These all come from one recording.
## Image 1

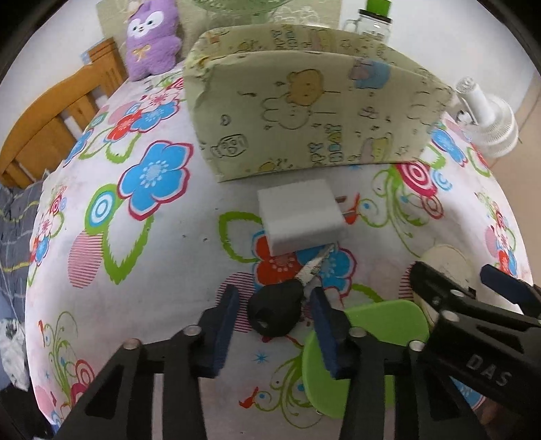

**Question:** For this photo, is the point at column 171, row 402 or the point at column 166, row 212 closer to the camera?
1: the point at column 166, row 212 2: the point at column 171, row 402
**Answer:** 2: the point at column 171, row 402

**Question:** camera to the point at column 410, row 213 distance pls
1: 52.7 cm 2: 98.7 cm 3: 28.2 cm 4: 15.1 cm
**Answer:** 4: 15.1 cm

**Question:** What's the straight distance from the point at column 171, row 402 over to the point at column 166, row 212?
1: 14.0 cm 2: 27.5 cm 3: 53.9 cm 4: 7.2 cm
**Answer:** 1: 14.0 cm

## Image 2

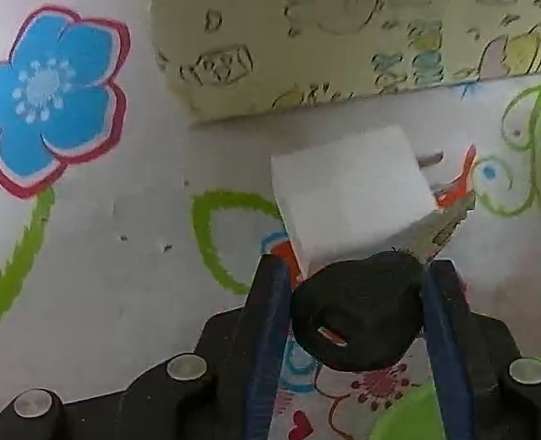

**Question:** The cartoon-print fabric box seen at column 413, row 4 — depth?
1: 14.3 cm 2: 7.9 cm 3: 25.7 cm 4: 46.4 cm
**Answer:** 1: 14.3 cm

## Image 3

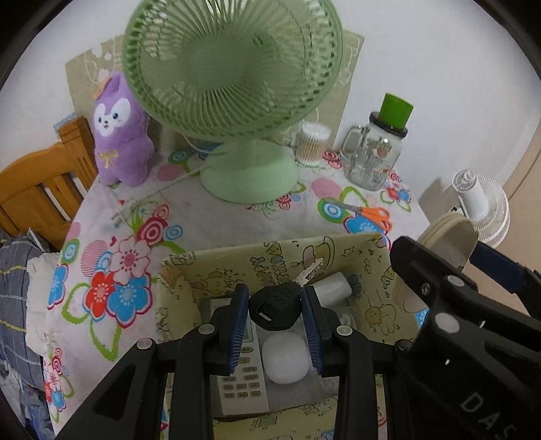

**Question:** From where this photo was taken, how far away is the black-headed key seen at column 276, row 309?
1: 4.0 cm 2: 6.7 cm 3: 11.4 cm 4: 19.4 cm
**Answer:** 3: 11.4 cm

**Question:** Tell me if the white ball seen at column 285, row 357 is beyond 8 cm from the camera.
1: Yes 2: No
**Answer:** 1: Yes

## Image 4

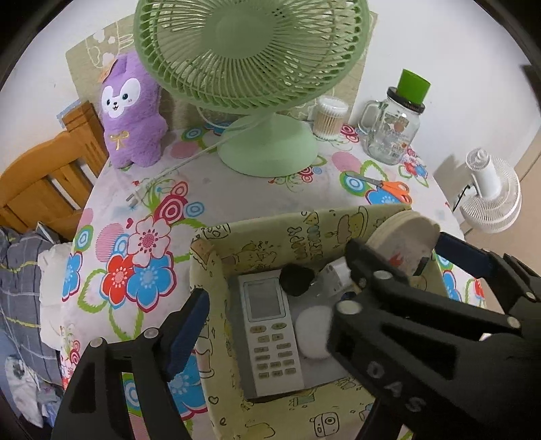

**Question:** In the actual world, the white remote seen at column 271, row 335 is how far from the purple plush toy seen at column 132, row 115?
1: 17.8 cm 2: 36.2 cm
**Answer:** 2: 36.2 cm

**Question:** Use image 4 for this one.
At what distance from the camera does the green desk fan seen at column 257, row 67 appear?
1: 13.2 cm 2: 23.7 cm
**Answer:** 1: 13.2 cm

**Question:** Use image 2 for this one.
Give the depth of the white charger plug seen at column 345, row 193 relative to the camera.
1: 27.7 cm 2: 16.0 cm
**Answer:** 2: 16.0 cm

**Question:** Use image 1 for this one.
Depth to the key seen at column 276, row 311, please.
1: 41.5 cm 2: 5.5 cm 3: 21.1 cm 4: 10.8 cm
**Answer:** 4: 10.8 cm

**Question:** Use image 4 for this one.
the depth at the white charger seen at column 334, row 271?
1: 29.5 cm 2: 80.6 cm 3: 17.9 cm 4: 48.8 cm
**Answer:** 3: 17.9 cm

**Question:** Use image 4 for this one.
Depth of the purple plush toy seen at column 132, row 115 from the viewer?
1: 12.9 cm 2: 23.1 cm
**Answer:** 2: 23.1 cm

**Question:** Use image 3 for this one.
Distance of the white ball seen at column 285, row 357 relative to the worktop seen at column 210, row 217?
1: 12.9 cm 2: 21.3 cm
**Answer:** 2: 21.3 cm

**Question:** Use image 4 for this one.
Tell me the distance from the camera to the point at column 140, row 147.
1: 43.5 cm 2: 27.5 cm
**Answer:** 2: 27.5 cm

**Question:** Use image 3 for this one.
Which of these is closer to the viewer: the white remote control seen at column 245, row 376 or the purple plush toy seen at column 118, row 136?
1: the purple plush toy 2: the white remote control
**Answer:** 2: the white remote control

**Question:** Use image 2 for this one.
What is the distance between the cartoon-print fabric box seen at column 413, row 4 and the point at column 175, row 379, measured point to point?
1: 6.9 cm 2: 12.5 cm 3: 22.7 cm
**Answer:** 2: 12.5 cm

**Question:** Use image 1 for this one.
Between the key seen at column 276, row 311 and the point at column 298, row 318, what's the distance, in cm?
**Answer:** 1.6 cm.

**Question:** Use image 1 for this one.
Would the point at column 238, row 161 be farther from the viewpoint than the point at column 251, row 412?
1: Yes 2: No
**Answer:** 1: Yes

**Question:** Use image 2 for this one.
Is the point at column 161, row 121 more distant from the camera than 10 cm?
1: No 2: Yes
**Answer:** 2: Yes

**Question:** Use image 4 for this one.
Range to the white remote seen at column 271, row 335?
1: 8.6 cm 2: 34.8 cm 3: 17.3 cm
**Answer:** 3: 17.3 cm

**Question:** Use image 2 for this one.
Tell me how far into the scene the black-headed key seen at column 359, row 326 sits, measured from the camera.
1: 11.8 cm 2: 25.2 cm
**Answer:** 1: 11.8 cm

